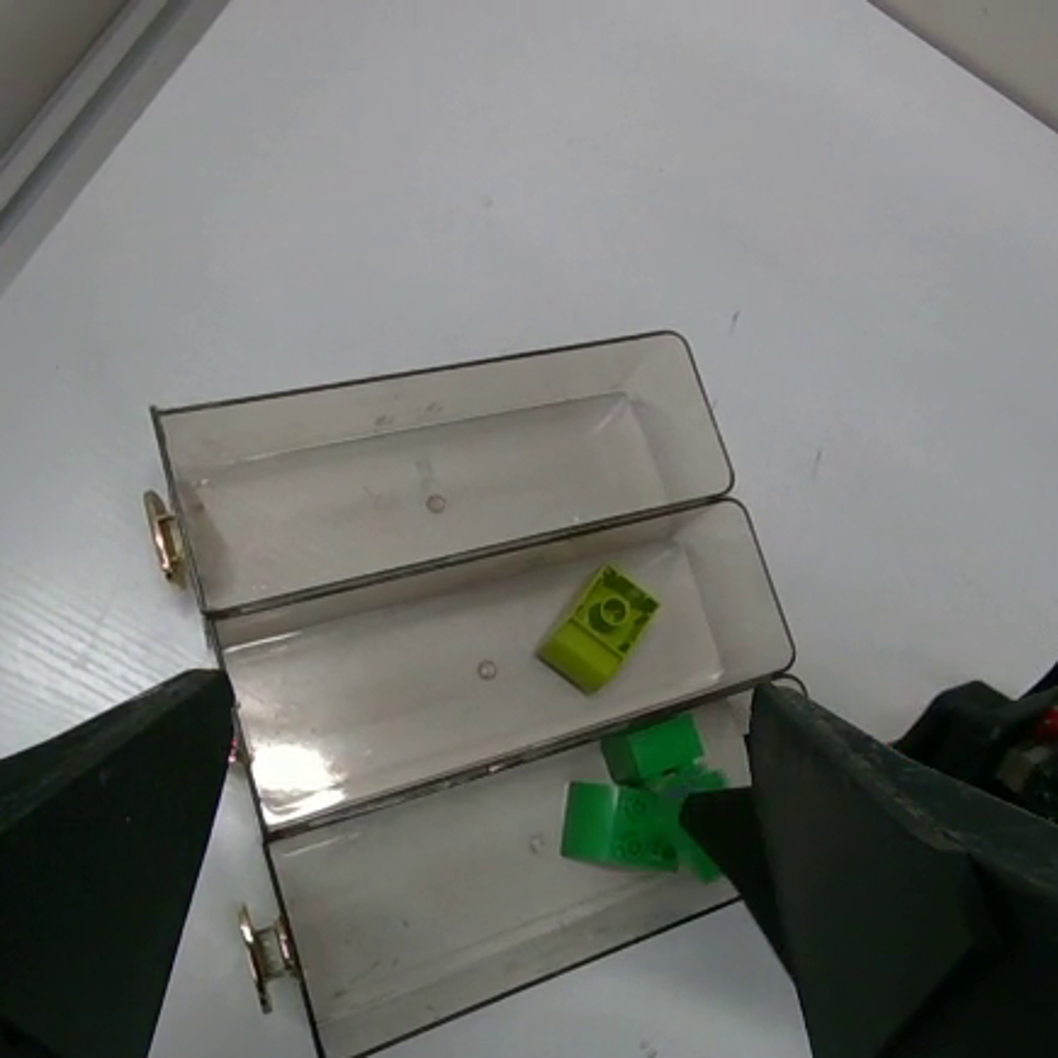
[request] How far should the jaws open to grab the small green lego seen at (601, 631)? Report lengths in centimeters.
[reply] 3.2 centimeters
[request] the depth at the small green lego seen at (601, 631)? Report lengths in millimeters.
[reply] 423 millimeters
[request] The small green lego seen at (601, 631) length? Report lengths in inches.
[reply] 2.1 inches
